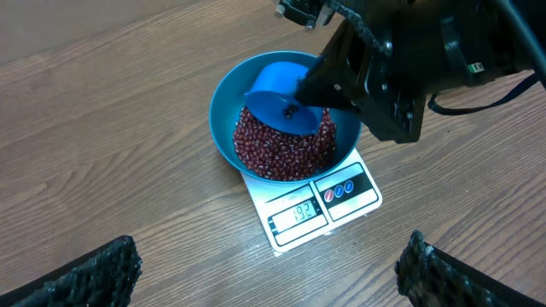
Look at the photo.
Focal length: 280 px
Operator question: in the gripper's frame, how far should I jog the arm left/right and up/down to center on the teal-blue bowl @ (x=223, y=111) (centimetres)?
6.0 cm to the left and 2.8 cm down.
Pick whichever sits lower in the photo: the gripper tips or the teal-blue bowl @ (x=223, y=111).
The gripper tips.
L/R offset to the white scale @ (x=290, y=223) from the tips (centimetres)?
2.0 cm to the right.
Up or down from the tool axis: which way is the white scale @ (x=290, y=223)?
Down.
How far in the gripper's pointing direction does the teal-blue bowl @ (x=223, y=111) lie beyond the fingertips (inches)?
9.9 in.
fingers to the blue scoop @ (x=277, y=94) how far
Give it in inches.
7.9 in.
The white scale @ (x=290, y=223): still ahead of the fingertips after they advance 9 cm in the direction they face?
Yes.
